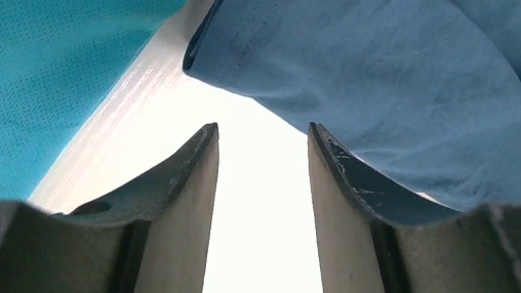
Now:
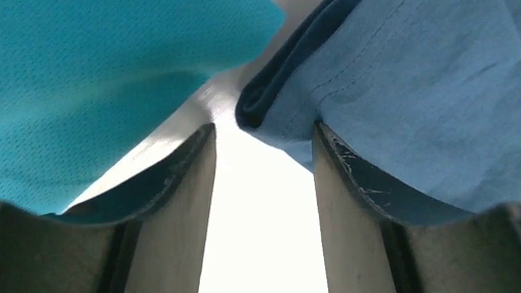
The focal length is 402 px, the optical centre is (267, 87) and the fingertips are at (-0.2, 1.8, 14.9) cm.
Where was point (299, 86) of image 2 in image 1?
[221, 31]
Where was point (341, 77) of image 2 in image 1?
[252, 19]
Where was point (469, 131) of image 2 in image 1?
[401, 61]
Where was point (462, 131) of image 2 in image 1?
[393, 62]
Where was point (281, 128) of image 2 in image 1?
[215, 71]
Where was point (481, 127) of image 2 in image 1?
[413, 57]
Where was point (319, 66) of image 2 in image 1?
[231, 11]
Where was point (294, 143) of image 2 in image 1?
[231, 84]
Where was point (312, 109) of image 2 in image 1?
[239, 52]
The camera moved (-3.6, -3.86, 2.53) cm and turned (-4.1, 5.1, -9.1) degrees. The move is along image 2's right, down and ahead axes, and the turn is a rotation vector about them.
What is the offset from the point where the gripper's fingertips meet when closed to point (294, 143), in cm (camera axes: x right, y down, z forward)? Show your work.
Same point in image 1: (231, 84)
Lens distortion: small
Without the rotation = (231, 84) rotated by (4.1, -5.1, 9.1) degrees = (198, 46)
Parallax in y = 46 - 143 = -97 px
Pixels from centre = 46 - 87 = -41 px
Depth = (focal length * move down - pixels from centre * move ahead) / parallax = (402 * (-3.86) - (-41) * 2.53) / (-97) = (-1551.72 - (-103.73)) / (-97) = -1447.99 / (-97) = 14.9 cm
Right of the camera = (x - centre x) * depth / focal length = (294 - 267) * 14.9 / 402 = 1.0 cm
Down from the camera = (y - centre y) * depth / focal length = (143 - 87) * 14.9 / 402 = 2.1 cm
From the fingertips = (right, down, depth) - fingertips = (1.0, 2.1, 14.9) - (-0.2, 1.8, 14.9) = (1.2, 0.3, 0.0) cm
Is that point where the fingertips would close? yes
